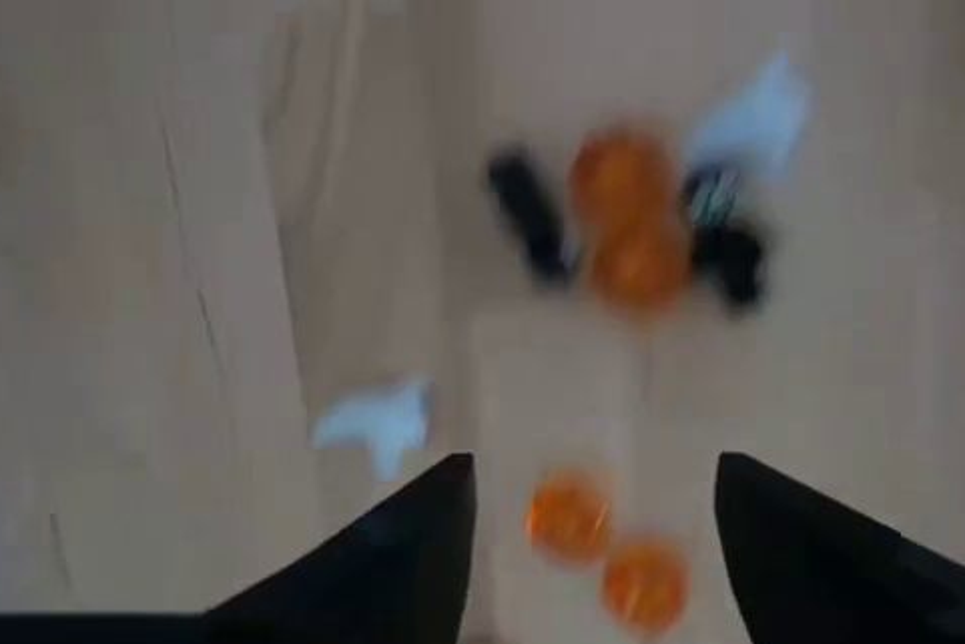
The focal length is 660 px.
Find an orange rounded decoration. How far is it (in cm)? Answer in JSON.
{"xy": [645, 574], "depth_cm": 17.3}
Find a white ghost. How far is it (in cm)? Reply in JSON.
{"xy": [378, 420], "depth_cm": 17.4}
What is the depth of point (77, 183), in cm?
18.4
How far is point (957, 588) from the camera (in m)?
0.062
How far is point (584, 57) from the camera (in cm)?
15.5
